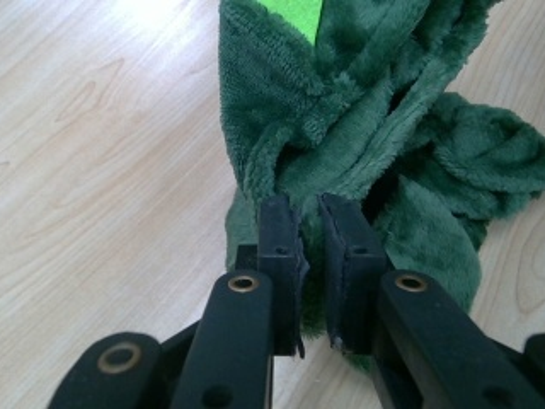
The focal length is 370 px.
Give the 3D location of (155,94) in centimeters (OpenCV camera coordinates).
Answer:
(-7.5, -7.1, 23.7)

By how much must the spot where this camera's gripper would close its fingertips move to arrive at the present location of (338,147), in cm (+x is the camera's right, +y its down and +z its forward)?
(1.2, -2.5, 0.1)

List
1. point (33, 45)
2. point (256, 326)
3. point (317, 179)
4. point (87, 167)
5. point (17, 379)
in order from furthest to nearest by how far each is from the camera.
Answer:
point (33, 45)
point (87, 167)
point (17, 379)
point (317, 179)
point (256, 326)

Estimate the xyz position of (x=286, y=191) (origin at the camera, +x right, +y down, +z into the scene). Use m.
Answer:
(0.004, -0.003, 0.101)

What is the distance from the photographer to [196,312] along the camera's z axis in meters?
0.180

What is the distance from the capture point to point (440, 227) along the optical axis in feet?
0.525

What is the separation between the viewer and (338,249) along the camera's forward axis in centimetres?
7.9

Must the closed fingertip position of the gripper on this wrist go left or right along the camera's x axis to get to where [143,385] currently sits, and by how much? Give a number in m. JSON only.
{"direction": "left", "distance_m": 0.026}

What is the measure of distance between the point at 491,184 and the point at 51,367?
0.222 m

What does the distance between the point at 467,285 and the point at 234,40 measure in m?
0.130

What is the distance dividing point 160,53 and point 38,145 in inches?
3.92

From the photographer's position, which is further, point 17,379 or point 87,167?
point 87,167

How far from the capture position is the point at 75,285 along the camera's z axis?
0.619ft

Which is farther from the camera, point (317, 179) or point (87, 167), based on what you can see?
point (87, 167)

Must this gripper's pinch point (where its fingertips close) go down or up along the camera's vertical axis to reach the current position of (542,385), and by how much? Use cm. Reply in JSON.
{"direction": "down", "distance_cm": 1.9}

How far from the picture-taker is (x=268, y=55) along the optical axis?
10.7 centimetres

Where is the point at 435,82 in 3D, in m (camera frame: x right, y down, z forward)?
(0.058, -0.043, 0.132)

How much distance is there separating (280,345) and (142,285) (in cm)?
12.9

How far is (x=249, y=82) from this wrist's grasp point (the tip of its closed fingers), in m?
0.048

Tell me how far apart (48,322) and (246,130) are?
0.148m

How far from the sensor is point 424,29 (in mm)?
133

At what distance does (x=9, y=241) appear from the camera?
20.1 cm

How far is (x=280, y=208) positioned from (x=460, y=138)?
128 millimetres

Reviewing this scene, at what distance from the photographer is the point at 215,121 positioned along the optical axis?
8.90 inches

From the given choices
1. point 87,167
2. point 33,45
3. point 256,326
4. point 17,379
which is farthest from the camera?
point 33,45

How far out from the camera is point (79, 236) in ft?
0.655
